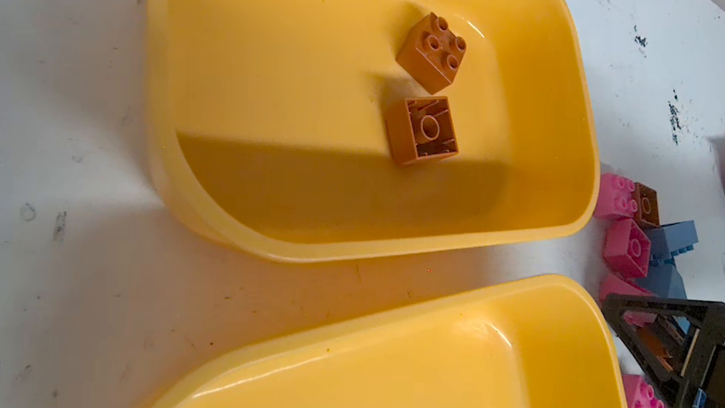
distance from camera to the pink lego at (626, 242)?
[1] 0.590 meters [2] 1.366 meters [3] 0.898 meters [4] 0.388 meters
4
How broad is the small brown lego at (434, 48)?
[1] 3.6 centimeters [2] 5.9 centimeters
1
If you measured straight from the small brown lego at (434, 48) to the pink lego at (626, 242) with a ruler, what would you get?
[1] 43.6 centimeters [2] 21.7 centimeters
2
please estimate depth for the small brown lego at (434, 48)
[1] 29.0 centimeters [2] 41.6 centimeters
1
